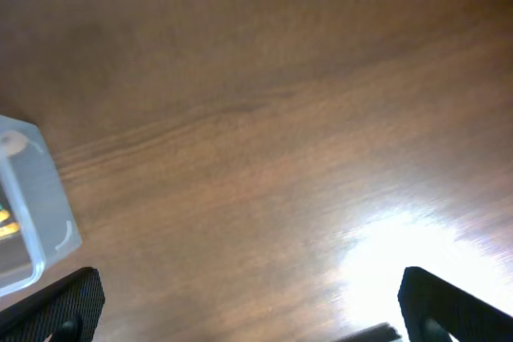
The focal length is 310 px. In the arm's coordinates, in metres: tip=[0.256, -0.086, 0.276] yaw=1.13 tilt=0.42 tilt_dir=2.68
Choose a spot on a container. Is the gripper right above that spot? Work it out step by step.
Container: at (0, 269)
Spot straight below the gripper: (245, 195)
Error right in the image ≈ -0.310 m
Error up in the image ≈ -0.095 m
Image right, in the arm's axes = (cos(yaw), sin(yaw)) = (cos(1.13), sin(1.13)) = (0.427, 0.904)
Image up, in the arm's axes = (-sin(yaw), cos(yaw)) = (-0.904, 0.427)
Move = error right × image right + error up × image up = -0.310 × (0.427, 0.904) + (-0.095) × (-0.904, 0.427) = (-0.046, -0.321) m
New position = tip + move = (0.256, -0.086) + (-0.046, -0.321) = (0.210, -0.407) m
Length of the move = √((-0.046)² + (-0.321)²) = 0.324 m
Lined up (within 0.02 m)? 0.324 ≥ 0.02, so no
